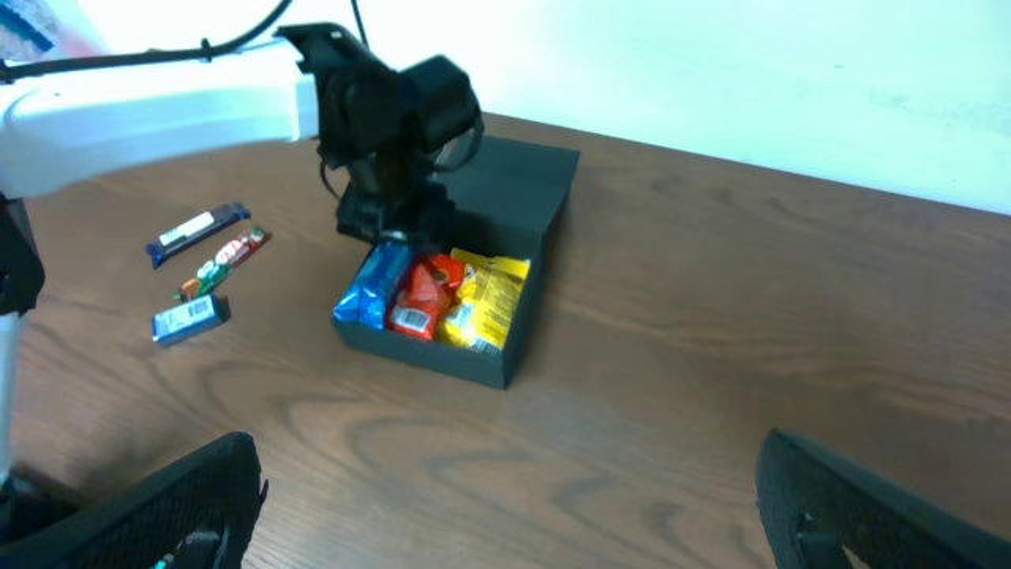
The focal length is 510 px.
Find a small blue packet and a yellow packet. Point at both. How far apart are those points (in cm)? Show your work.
Small blue packet: at (364, 305), depth: about 56.2 cm
Yellow packet: at (479, 318), depth: about 59.1 cm
Difference across the image: about 12.6 cm
Depth difference = 59.1 - 56.2 = 2.9 cm
Straight-line distance = sqrt(difference across the image^2 + depth difference^2) = sqrt(12.6^2 + 2.9^2) = 12.9 cm
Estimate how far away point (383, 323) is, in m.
0.569
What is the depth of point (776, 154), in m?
0.775
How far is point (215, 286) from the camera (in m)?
0.686
